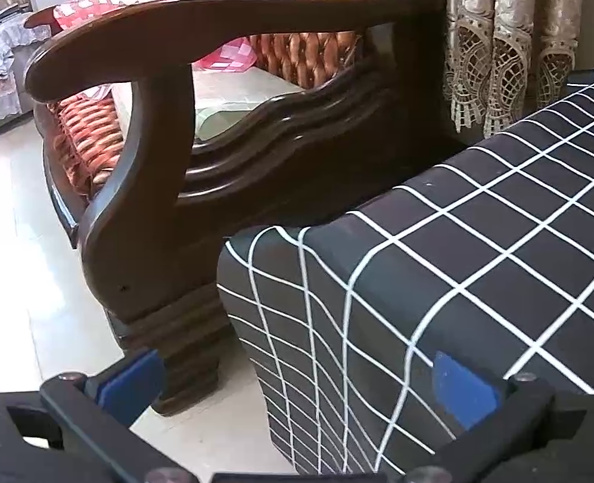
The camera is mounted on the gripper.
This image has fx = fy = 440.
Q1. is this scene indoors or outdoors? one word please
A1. indoors

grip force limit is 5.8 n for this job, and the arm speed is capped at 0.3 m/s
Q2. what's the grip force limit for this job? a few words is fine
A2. 5.8 n

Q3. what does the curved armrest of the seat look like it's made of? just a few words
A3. dark polished wood

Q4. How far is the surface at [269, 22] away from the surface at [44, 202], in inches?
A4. 45.0 in

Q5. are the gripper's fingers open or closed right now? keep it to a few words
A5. open, spread apart

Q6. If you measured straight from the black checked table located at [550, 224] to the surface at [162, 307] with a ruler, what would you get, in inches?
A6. 19.2 in

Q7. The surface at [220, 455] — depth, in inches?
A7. 23.2 in

